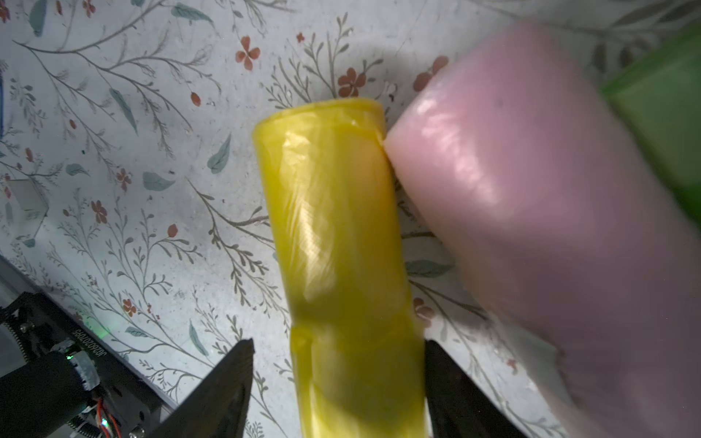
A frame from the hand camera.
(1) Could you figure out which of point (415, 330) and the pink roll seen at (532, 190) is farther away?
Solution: point (415, 330)
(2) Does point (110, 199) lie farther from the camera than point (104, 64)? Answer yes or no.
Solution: yes
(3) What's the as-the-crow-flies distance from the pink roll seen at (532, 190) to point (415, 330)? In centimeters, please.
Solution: 5.4 cm
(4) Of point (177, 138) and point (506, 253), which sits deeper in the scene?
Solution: point (177, 138)
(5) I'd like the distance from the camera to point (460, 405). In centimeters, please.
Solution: 6.7 cm
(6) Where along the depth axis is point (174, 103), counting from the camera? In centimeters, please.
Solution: 14.7 cm
